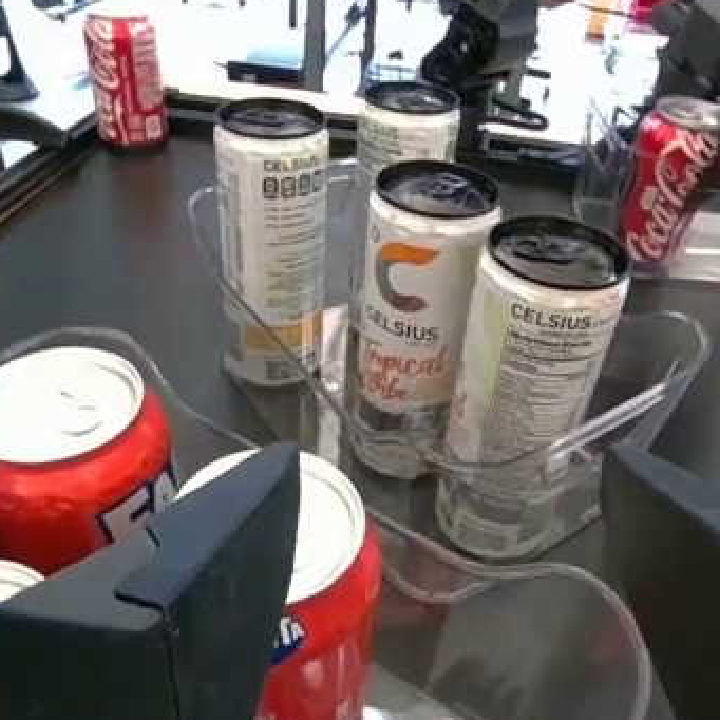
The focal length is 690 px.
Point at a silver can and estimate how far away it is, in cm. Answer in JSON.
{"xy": [271, 140], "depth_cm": 32.5}
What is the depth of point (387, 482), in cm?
36.7
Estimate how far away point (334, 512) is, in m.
0.195
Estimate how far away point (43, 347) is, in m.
0.441
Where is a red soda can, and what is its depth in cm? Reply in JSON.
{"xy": [324, 640], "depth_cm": 18.2}
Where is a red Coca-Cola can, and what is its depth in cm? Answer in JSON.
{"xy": [680, 140], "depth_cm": 50.0}
